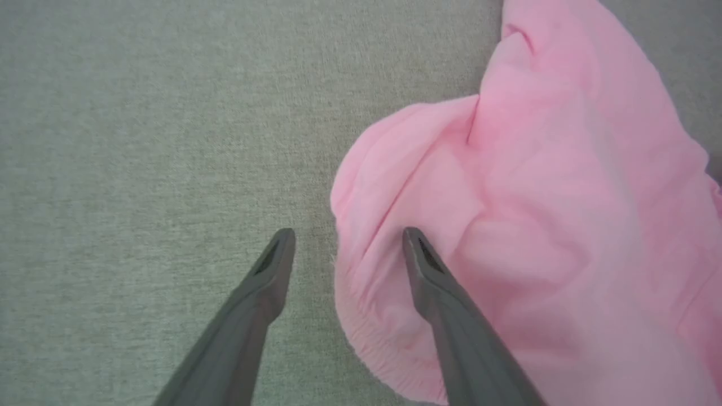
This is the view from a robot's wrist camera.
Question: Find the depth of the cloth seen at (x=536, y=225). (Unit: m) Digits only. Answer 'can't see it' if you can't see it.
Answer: 0.109

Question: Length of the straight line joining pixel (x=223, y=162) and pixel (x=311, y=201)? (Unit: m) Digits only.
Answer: 0.048

